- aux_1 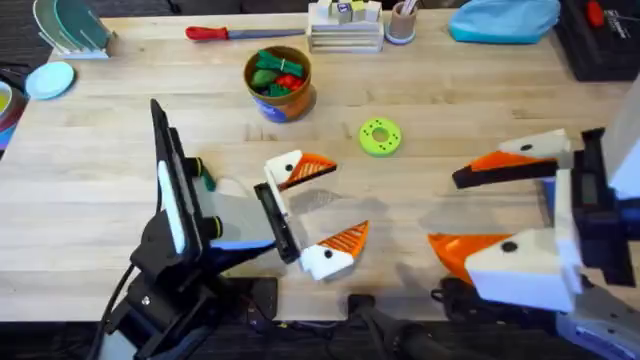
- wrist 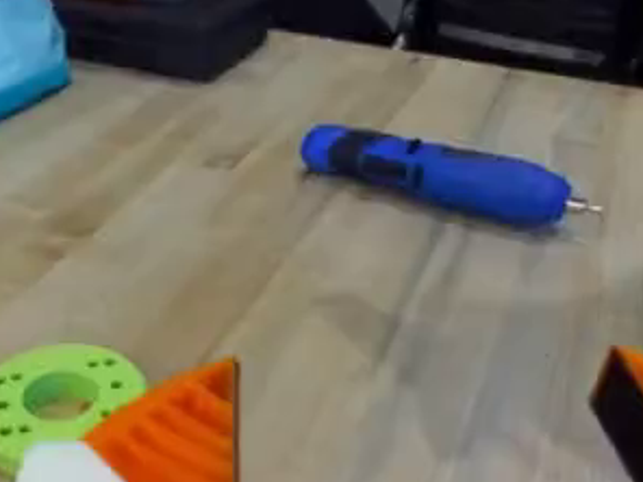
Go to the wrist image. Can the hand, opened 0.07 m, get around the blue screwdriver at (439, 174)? Yes.
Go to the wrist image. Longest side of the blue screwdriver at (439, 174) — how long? Around 0.228 m.
